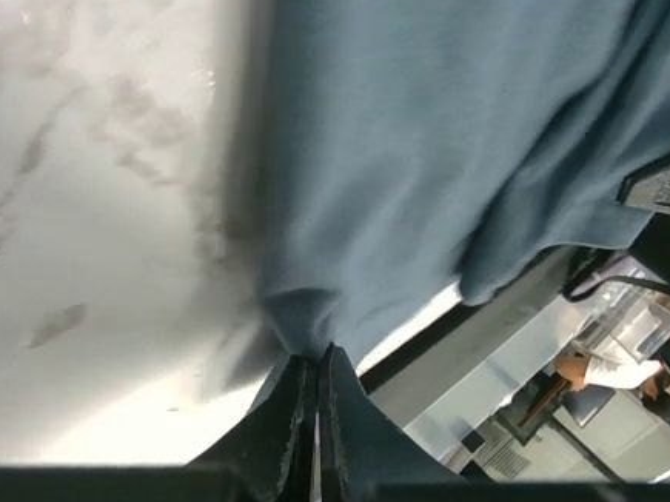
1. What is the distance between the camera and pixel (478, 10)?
128mm
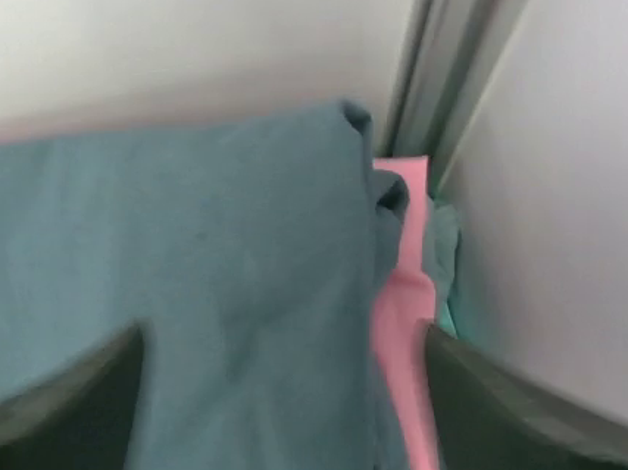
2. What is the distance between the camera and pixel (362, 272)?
203mm
